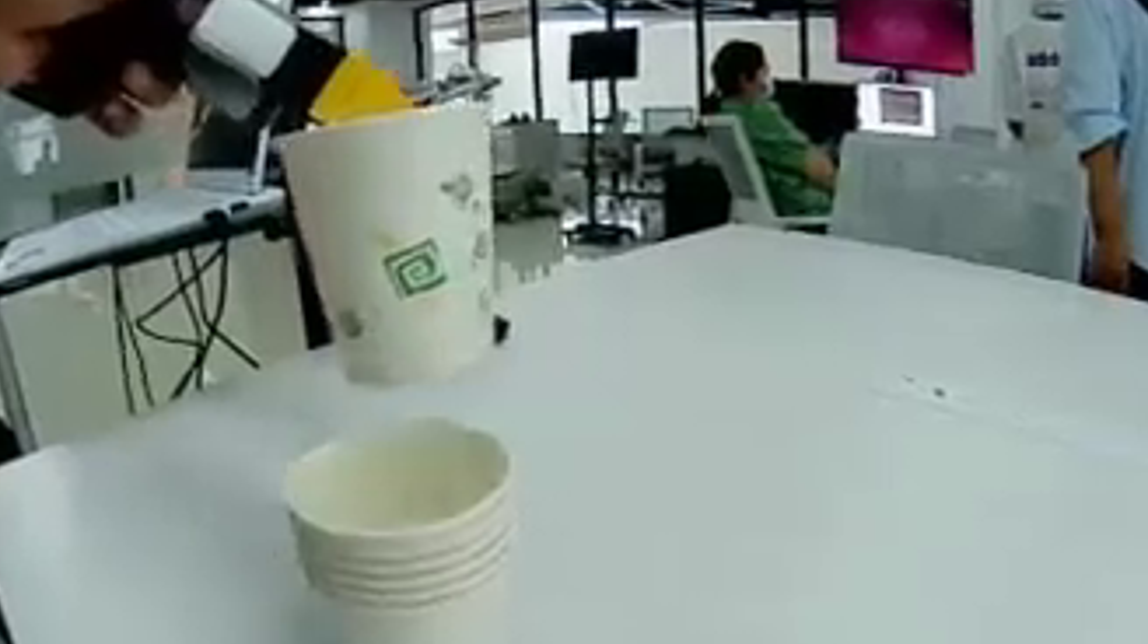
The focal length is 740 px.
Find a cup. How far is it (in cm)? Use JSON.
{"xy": [390, 190], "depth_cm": 20.6}
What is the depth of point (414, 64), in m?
5.574
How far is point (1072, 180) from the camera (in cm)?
85.5
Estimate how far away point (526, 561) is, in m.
0.365
